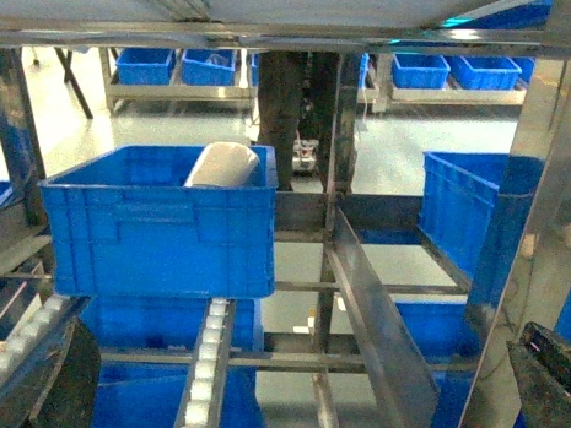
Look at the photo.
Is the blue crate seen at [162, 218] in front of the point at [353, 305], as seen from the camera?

yep

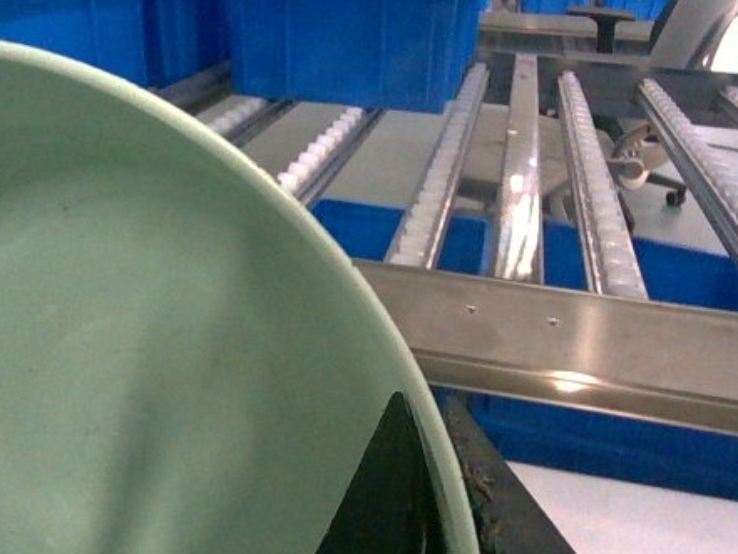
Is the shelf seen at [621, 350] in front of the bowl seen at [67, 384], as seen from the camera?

nope

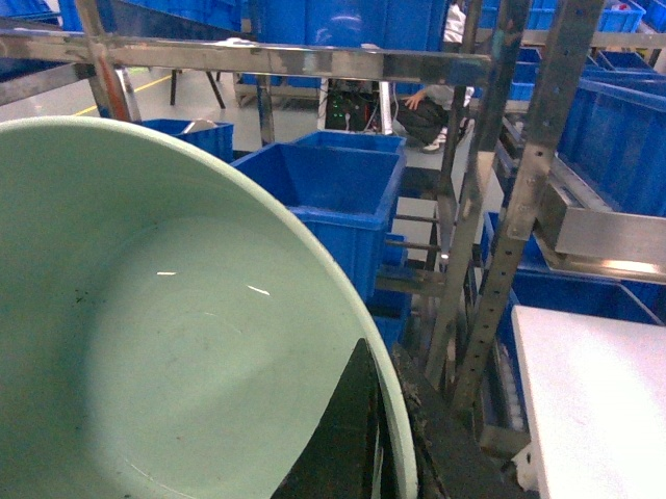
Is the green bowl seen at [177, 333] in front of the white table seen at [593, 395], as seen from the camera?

yep

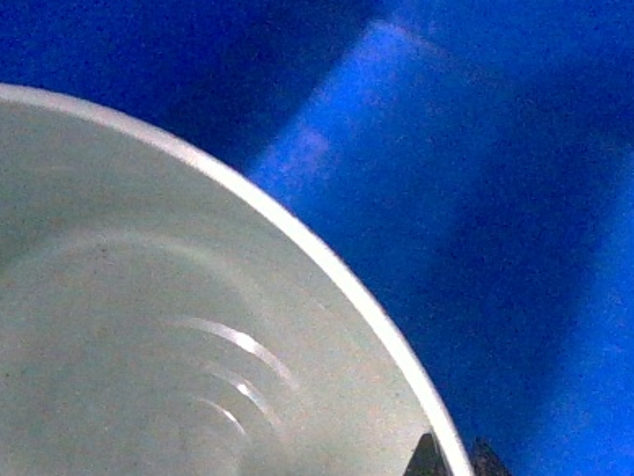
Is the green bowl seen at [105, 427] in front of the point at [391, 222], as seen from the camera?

yep

